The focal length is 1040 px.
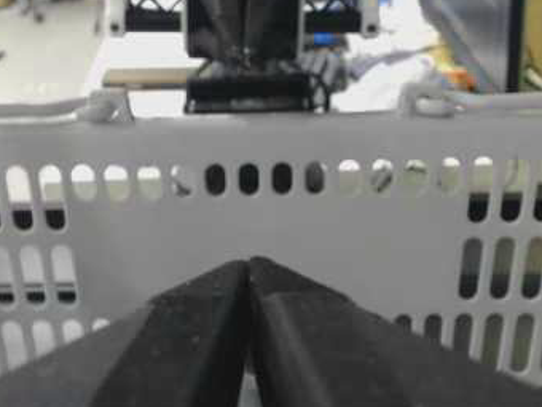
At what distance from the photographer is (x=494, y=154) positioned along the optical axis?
0.43 metres

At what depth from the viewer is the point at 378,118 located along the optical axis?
424 millimetres

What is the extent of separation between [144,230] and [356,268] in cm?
9.4

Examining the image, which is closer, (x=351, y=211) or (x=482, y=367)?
(x=482, y=367)

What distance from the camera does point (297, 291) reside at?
137 mm

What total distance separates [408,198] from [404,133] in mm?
31

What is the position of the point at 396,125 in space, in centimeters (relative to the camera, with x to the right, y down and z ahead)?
(5.1, -3.2, 42.4)

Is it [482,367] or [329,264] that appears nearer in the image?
[482,367]

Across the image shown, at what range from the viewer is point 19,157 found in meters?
0.42

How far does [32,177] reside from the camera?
1.389ft

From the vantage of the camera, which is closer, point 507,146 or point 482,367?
point 482,367

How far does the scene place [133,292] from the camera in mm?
455

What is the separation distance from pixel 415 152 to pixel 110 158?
12.4 centimetres

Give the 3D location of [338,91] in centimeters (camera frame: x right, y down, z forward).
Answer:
(6.6, -11.0, 102.9)

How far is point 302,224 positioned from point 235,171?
0.04m

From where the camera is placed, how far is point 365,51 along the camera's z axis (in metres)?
1.14

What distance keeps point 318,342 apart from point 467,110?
33.6cm

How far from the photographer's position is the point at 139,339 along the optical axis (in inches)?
4.34

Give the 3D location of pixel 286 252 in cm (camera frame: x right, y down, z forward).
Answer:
(0.7, 2.1, 44.8)

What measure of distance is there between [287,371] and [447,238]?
1.121 feet

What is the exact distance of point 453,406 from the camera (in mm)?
89
